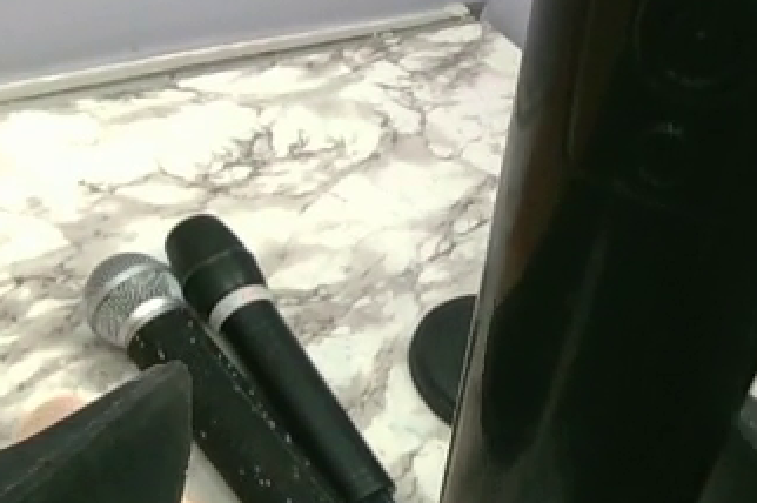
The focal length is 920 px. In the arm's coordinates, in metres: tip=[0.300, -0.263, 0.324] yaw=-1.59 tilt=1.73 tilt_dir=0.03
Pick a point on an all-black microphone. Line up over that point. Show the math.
All-black microphone: at (219, 273)
Going straight down, the gripper lands: below the image
Gap right in the image: about -0.059 m
Gap up in the image: about 0.290 m
Image right, in the arm's axes = (cos(yaw), sin(yaw)) = (cos(-1.59), sin(-1.59)) = (-0.019, -1.000)
Image up, in the arm's axes = (-sin(yaw), cos(yaw)) = (1.000, -0.019)
Move = gap right * image right + gap up * image up = -0.059 * (-0.019, -1.000) + 0.290 * (1.000, -0.019) = (0.291, 0.053) m
Target = tip + move = (0.300, -0.263) + (0.291, 0.053) = (0.591, -0.210) m
Length of the move = sqrt(0.291^2 + 0.053^2) = 0.296 m
Lined up already (within 0.02 m)? 0.296 >= 0.02, so no
